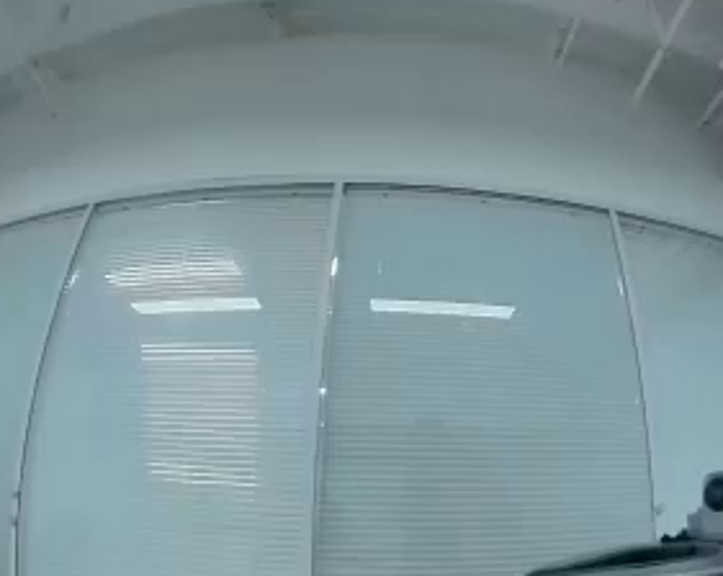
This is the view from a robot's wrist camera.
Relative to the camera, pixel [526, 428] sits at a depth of 106 cm.
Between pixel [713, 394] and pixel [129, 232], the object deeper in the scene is pixel [129, 232].
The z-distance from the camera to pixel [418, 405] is 113 cm.
